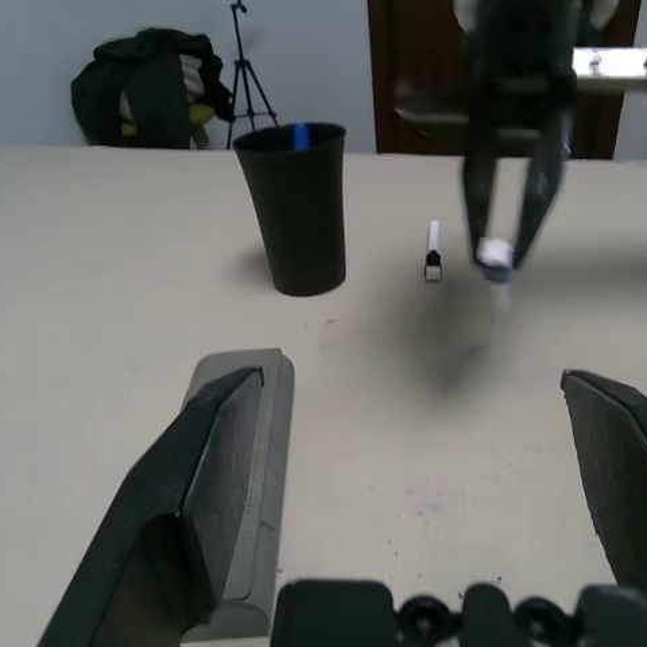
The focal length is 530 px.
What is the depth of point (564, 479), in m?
0.249
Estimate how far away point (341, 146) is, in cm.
37.2
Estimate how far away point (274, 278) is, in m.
0.422
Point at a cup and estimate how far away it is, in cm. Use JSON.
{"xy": [290, 201], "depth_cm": 36.8}
